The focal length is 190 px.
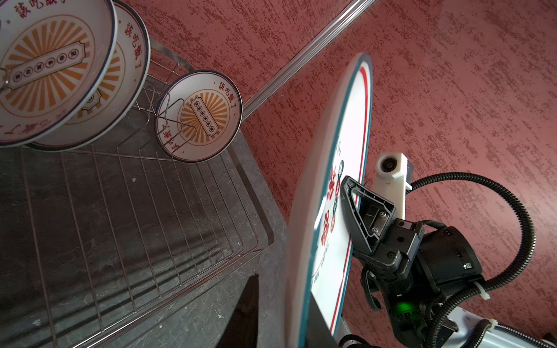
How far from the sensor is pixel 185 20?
44.6cm

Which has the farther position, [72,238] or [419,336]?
[419,336]

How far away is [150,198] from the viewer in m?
0.320

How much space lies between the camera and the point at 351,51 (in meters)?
0.679

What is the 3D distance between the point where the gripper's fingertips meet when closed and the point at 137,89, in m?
0.219

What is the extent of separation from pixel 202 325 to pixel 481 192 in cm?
72.4

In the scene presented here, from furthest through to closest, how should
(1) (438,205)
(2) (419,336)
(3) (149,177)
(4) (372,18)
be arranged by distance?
(4) (372,18)
(1) (438,205)
(3) (149,177)
(2) (419,336)

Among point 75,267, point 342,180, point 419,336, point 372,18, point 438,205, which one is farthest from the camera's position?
point 372,18

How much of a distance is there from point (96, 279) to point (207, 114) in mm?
284

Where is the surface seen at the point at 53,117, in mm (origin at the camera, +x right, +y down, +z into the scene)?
(-205, -48, 179)

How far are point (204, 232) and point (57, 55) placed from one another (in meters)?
0.293

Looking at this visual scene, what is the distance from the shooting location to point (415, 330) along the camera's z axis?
0.247m

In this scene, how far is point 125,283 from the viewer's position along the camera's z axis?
23.8 cm

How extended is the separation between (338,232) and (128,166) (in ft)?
1.092

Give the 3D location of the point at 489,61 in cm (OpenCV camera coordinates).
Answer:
(57.9, -28.2, 52.8)

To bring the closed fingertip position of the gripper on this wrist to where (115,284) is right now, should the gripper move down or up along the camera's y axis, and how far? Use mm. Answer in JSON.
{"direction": "down", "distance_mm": 73}

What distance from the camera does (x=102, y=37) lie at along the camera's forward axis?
0.621 ft

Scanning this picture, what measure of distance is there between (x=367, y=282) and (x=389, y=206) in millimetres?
108

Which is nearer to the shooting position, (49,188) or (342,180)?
(342,180)

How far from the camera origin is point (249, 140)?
0.846 metres

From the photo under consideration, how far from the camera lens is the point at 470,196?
53.8 centimetres

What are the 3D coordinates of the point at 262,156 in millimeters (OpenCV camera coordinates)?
(-55, -63, 817)

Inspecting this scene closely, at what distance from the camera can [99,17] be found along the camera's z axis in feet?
0.636

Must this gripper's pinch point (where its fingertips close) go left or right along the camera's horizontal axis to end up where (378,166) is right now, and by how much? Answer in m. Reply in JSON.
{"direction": "right", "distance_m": 0.144}

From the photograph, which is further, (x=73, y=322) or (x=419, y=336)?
(x=419, y=336)

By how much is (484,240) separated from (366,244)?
57.7 centimetres

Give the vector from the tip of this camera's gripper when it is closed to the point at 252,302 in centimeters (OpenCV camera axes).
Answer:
(-0.9, -0.4, -2.0)
